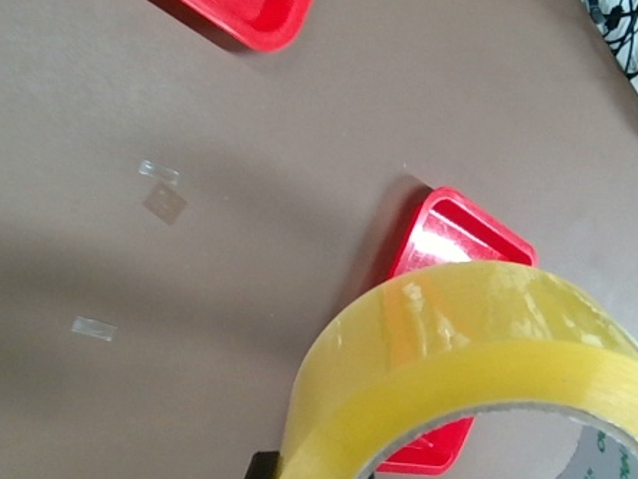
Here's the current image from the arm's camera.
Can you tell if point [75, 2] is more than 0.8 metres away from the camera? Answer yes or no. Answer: no
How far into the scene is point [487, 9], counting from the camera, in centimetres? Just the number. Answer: 63.1
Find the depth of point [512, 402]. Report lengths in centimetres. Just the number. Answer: 11.5
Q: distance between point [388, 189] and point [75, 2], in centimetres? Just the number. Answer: 33.7
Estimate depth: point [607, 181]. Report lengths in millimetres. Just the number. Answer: 895
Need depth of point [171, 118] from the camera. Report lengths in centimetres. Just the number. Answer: 44.5
